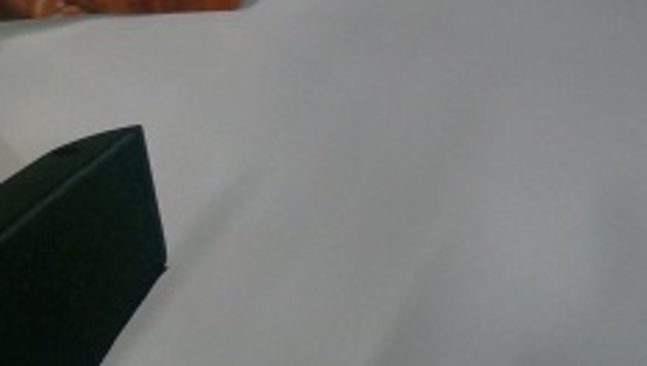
1. I wonder if the point at (x=595, y=54) is further away from the camera than the point at (x=387, y=286). True or false?
True.
2. How far from the camera would you say the point at (x=404, y=320) is? Reply in plain English.
The point at (x=404, y=320) appears at a camera distance of 14.5 cm.
3. Please determine how far apart the point at (x=404, y=320) and the point at (x=379, y=331) are. Reply in plain English.
Taking depth into account, the point at (x=404, y=320) and the point at (x=379, y=331) are 0.7 cm apart.
4. Say how far the point at (x=387, y=286) is from the point at (x=448, y=328). Reply in plain English.
The point at (x=448, y=328) lies at a distance from the point at (x=387, y=286) of about 1.9 cm.
5. Does the gap between the lens and the point at (x=379, y=331) exceed 30 cm? True or false?
False.
